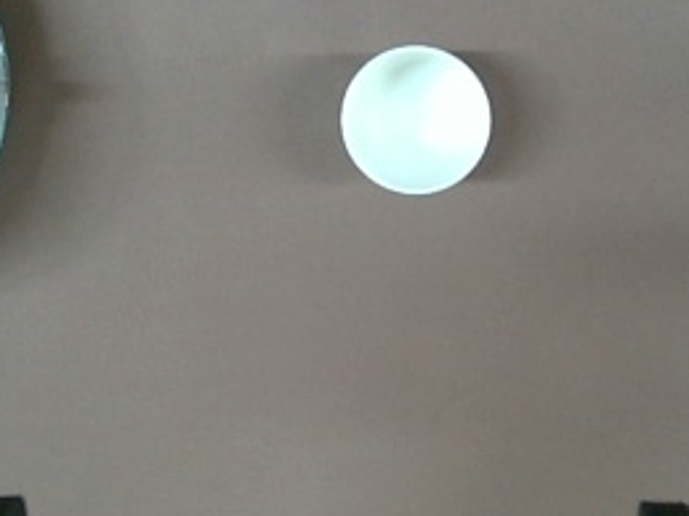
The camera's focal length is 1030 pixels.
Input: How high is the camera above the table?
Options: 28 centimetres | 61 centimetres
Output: 61 centimetres
